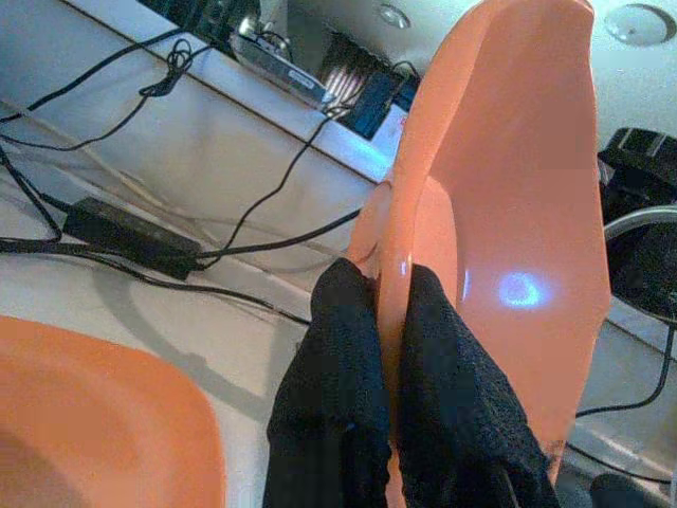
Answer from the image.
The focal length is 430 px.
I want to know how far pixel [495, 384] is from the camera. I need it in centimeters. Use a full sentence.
Seen from the camera, pixel [495, 384] lies at a depth of 6.4 centimeters.
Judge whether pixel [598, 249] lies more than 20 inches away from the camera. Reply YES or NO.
NO
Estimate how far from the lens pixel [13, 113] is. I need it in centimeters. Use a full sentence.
The z-distance from the camera to pixel [13, 113] is 46.7 centimeters.
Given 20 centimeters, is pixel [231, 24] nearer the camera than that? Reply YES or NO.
NO
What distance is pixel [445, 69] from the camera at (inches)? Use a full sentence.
The distance from the camera to pixel [445, 69] is 3.3 inches.
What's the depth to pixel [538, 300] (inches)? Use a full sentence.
Relative to the camera, pixel [538, 300] sits at a depth of 8.8 inches.
